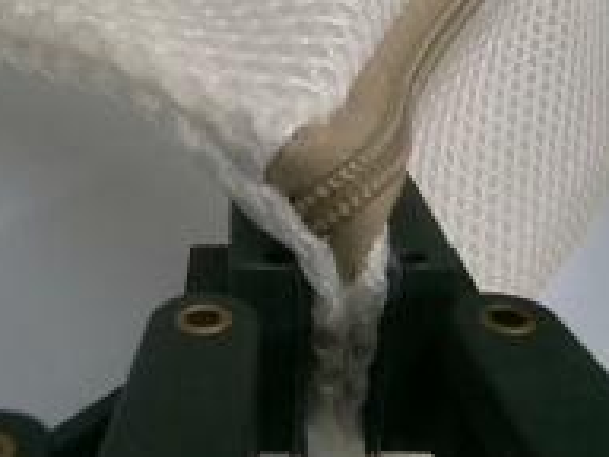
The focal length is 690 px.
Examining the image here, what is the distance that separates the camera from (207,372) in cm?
6.1

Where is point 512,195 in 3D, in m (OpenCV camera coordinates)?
(0.039, -0.007, 0.136)

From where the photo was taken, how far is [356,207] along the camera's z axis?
81 millimetres

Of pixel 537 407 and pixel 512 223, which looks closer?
pixel 537 407

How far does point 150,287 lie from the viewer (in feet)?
0.342

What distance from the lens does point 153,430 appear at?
0.055 m

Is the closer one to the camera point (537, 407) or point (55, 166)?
point (537, 407)

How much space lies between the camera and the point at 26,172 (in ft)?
0.376

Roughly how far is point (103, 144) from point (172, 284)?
2.8cm

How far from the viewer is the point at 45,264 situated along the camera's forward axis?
10.8 cm

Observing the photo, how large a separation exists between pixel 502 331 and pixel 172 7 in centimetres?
5.6

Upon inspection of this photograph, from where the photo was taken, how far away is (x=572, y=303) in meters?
0.167

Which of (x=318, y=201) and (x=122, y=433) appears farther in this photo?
(x=318, y=201)

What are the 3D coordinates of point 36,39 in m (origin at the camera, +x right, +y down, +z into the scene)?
(-0.034, -0.024, 0.082)

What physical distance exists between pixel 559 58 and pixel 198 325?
12.3 cm

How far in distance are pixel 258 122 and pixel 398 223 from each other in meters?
0.022

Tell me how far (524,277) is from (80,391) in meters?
0.084

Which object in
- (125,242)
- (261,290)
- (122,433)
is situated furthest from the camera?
(125,242)

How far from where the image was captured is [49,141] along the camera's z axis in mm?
110

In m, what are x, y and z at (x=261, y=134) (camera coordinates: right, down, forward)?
(-0.005, -0.011, 0.078)

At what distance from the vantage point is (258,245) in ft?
0.268

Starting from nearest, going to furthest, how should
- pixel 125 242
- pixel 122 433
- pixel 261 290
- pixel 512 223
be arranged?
pixel 122 433
pixel 261 290
pixel 125 242
pixel 512 223

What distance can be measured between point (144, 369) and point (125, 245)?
46mm
